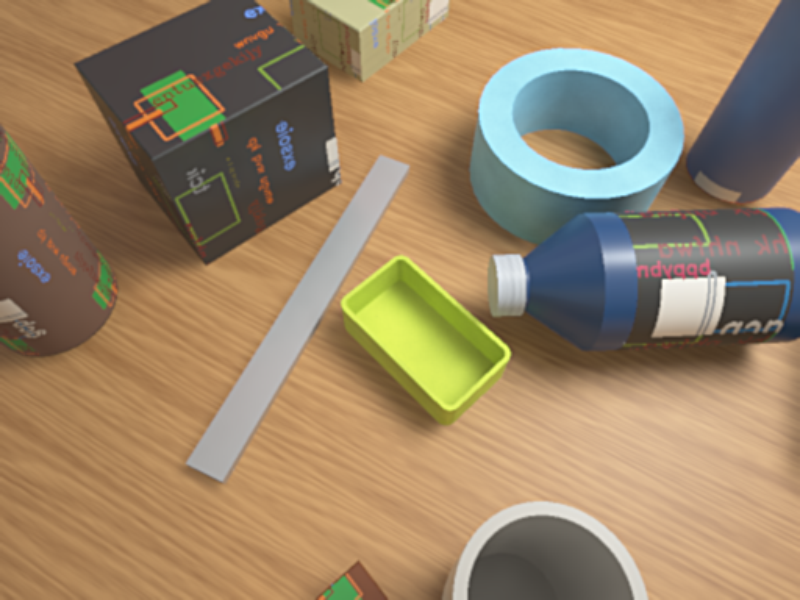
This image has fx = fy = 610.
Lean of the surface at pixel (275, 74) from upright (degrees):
90
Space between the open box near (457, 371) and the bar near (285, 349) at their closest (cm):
1
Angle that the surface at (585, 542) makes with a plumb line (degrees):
0
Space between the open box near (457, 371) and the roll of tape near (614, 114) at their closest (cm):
7
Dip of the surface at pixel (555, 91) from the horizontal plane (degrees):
90
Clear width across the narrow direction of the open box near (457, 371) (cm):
4
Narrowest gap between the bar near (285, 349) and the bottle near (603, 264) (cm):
8
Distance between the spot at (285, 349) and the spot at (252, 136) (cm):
11
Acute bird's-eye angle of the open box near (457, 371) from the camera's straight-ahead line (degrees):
44
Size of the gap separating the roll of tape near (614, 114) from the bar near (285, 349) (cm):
4
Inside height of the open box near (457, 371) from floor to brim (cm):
2
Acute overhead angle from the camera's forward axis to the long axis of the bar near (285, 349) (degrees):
24
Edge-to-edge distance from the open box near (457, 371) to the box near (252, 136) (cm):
7
